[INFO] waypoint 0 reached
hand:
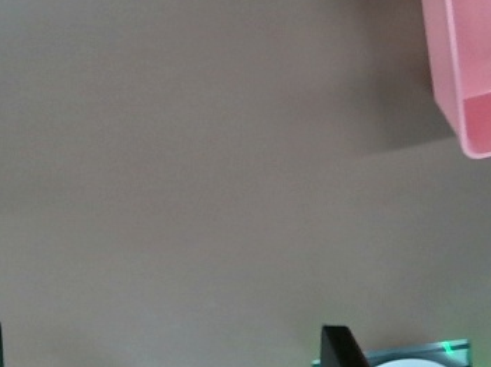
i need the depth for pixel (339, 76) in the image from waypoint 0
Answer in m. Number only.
0.537
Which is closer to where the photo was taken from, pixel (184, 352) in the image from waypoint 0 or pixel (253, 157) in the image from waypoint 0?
pixel (253, 157) in the image from waypoint 0
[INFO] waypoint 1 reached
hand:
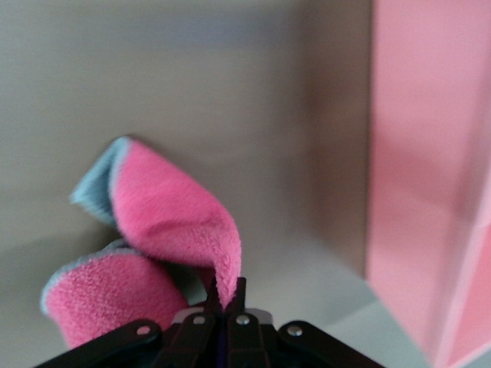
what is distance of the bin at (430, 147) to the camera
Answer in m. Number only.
0.188
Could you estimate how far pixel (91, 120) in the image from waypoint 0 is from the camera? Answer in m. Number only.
0.554
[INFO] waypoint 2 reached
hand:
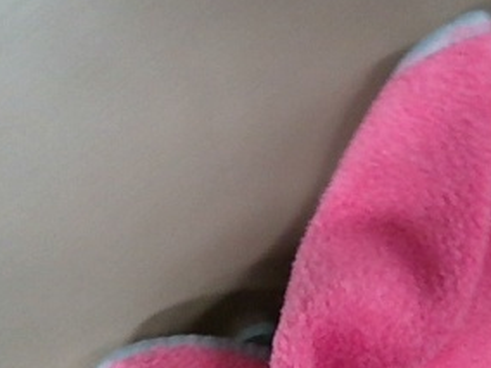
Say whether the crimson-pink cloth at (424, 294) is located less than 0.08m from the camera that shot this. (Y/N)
N
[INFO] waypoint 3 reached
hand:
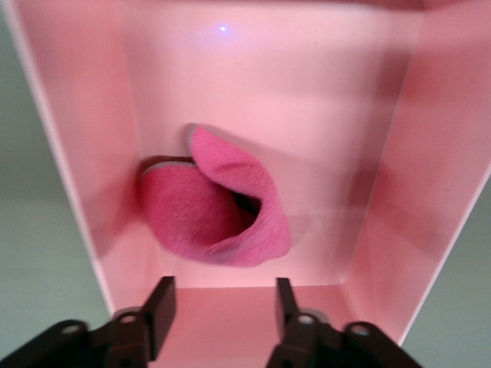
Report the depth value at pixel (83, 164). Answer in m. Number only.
0.172
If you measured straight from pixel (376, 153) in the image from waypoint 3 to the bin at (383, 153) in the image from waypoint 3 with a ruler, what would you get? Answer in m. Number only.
0.006
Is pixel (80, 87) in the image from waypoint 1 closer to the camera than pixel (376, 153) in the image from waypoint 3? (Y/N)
Y
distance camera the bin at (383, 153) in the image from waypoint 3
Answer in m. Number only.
0.273
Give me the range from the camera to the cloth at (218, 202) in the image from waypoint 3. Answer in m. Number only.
0.246
